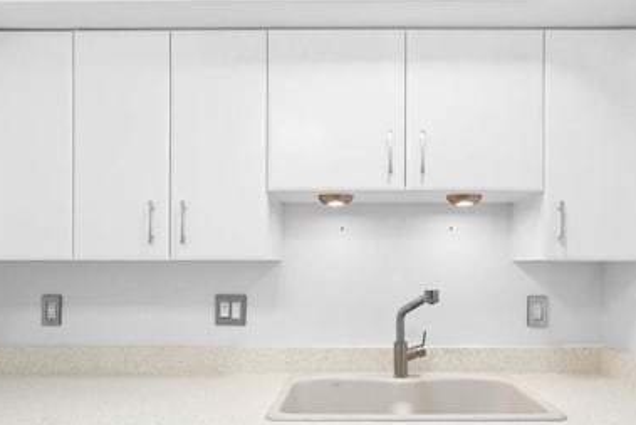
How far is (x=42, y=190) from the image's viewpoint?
80.0 inches

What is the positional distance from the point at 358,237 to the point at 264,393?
686mm

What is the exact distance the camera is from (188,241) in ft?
6.54

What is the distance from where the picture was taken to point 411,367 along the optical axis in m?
2.21

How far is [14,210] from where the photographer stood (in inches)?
79.9

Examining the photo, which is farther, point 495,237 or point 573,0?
point 495,237

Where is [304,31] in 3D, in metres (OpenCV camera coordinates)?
(-0.04, -0.58, 2.02)

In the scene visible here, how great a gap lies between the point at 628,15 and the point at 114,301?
200 cm

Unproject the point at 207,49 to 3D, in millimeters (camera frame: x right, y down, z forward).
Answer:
(-353, -518, 2031)

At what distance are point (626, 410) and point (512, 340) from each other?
2.02 feet

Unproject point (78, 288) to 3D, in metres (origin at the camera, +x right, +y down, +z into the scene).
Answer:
(-0.89, 0.29, 2.31)

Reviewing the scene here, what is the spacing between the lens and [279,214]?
7.28ft

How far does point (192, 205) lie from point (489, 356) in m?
1.20

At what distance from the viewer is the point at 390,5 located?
1.85 metres

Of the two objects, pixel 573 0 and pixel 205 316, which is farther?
pixel 205 316

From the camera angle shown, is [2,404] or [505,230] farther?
[505,230]

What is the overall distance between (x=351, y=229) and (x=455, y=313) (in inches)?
19.9

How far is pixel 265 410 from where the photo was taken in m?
1.71

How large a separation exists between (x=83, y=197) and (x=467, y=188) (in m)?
1.24

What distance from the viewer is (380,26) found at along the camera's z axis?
200 cm

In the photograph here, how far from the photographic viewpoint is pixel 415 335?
88.3 inches
